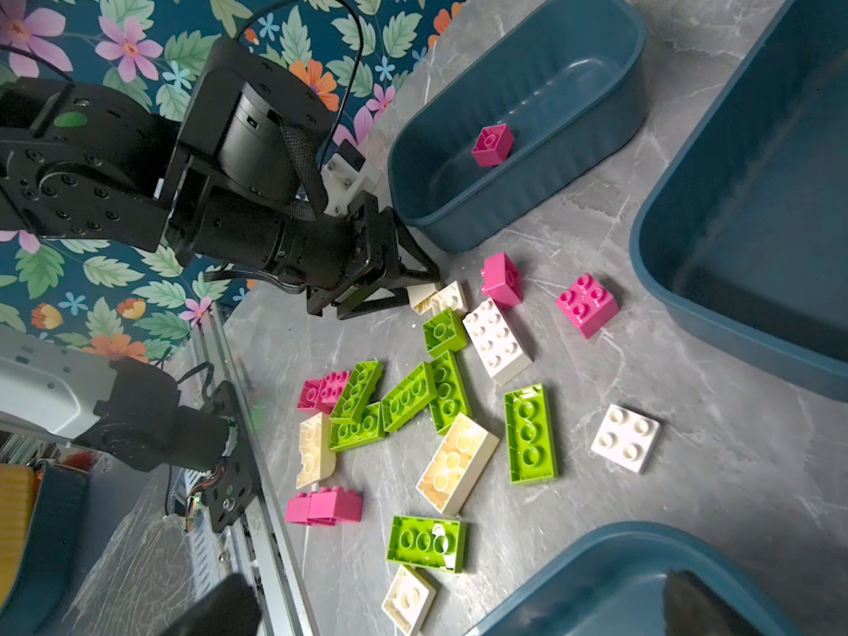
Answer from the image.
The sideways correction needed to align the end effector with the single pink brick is 4.5 cm to the right.
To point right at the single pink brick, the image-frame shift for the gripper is up.
